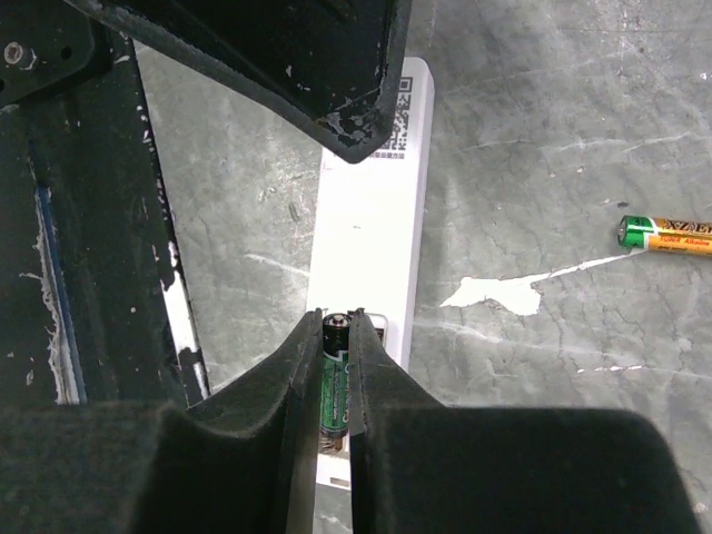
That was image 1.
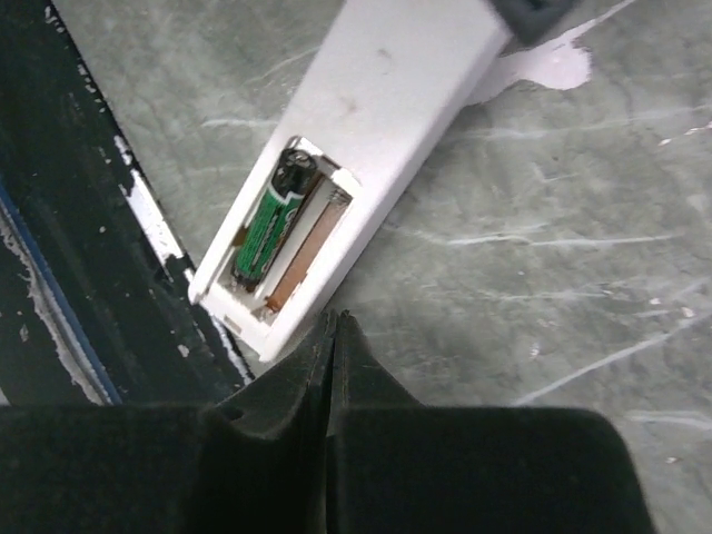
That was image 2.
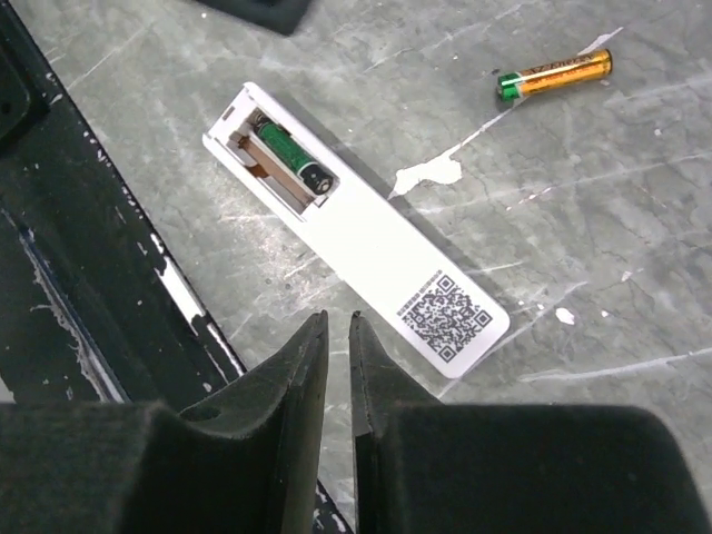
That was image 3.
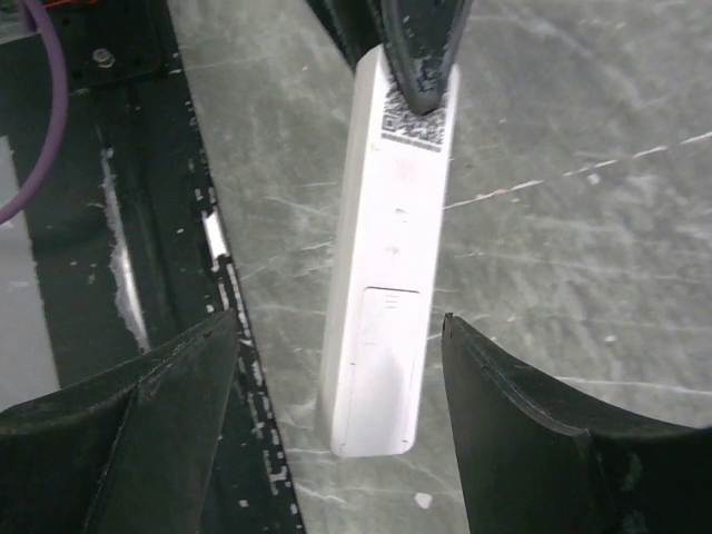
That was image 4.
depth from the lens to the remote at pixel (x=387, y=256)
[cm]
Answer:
17.2 cm
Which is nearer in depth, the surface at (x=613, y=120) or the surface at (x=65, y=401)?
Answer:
the surface at (x=65, y=401)
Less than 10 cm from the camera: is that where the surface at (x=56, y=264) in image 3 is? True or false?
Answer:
false
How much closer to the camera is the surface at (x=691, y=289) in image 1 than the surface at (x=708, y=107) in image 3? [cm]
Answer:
3.2 cm
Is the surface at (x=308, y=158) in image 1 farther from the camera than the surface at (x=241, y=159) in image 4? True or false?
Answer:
false
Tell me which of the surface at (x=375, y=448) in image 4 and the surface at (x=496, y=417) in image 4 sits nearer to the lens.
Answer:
the surface at (x=496, y=417) in image 4
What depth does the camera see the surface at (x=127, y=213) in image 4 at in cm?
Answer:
30.9 cm
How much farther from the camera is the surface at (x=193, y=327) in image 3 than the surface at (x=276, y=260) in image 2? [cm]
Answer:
9.4 cm
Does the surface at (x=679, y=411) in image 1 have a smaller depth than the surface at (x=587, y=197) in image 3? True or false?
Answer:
true
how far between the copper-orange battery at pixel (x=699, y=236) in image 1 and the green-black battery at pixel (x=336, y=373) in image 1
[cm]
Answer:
12.0 cm
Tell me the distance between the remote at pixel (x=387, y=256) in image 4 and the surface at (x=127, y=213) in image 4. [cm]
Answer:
21.2 cm
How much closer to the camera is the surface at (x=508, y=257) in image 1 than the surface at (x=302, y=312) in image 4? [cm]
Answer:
13.7 cm
